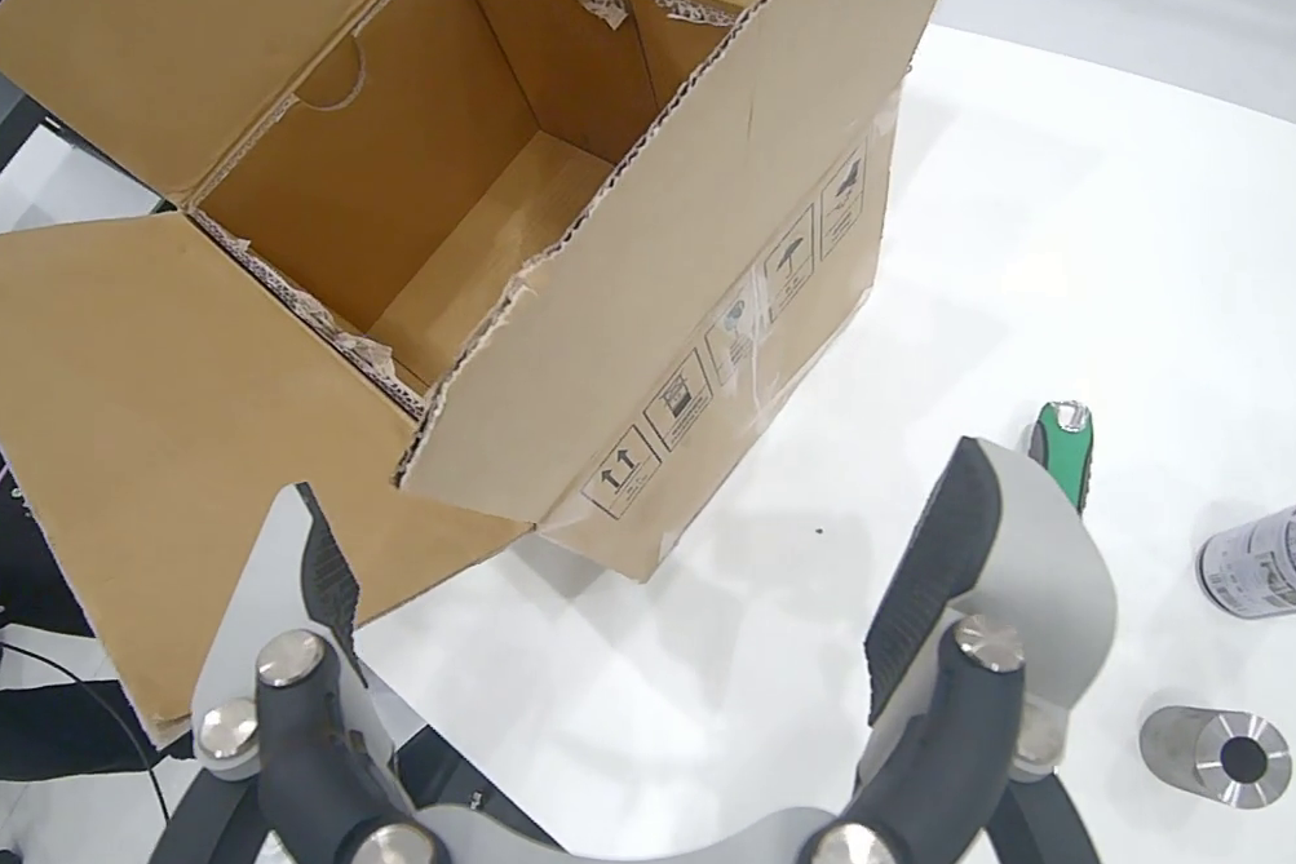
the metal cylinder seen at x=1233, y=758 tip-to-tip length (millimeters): 59
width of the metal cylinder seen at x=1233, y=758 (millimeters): 34
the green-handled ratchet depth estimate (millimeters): 313
